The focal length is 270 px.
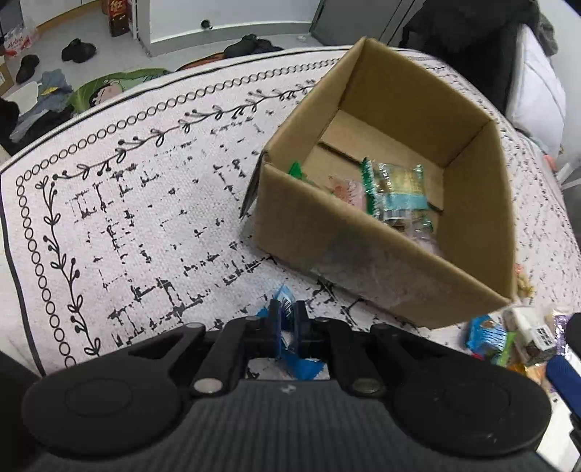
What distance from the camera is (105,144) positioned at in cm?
18.9

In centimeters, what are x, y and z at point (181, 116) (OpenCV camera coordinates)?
(-9.9, -11.8, 22.0)

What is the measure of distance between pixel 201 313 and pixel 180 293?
2.0 centimetres

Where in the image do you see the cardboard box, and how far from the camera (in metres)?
(345, 247), 0.128 metres

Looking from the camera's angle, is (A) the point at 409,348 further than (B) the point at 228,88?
No

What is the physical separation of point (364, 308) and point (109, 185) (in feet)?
0.731

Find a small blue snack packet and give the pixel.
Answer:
(284, 298)

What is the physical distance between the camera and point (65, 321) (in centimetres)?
13.9

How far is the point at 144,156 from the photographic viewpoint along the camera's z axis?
200mm

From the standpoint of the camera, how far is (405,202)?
193 millimetres

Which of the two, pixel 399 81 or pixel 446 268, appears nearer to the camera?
pixel 446 268

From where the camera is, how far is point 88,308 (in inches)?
5.80

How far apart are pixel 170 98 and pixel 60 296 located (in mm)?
203

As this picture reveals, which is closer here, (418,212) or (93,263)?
(93,263)

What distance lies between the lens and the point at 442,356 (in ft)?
0.222

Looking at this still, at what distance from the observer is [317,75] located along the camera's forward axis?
0.285 meters

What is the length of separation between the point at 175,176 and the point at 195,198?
0.093 ft

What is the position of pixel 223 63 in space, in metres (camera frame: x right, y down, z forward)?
(-0.074, -0.207, 0.258)

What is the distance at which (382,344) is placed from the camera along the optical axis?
82mm
